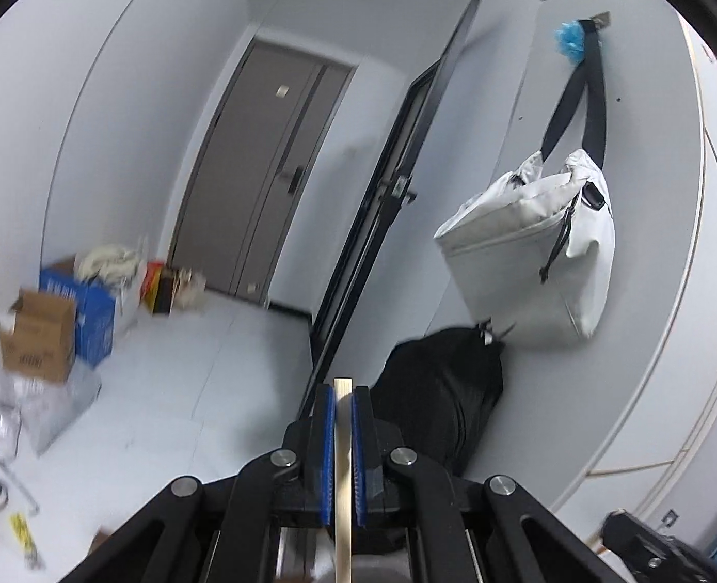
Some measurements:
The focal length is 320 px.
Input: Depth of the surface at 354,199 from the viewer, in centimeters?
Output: about 230.9 centimeters
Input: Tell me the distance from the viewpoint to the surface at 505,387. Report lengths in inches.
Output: about 18.8 inches
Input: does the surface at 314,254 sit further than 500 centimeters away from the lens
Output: no
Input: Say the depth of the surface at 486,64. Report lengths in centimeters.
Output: about 87.5 centimeters
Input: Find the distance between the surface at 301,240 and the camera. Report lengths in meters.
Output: about 2.334 meters
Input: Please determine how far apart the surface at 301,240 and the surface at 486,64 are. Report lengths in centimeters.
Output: about 177.2 centimeters
